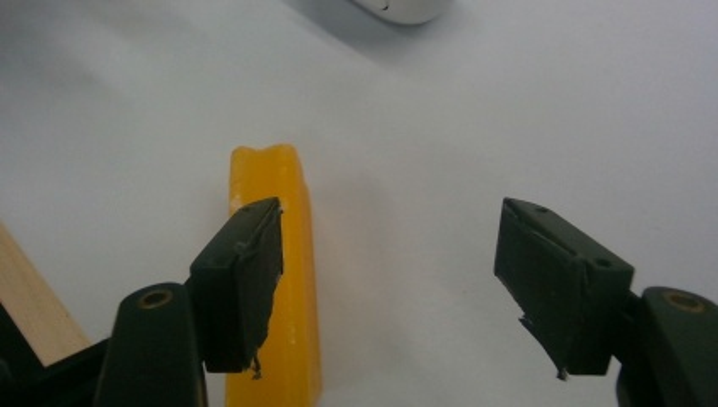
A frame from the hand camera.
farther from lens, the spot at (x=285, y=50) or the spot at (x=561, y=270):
spot at (x=285, y=50)
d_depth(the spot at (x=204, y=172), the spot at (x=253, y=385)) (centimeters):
10.2
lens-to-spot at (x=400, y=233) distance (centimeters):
21.5
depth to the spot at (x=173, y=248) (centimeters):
21.5
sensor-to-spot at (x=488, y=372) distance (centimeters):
18.7
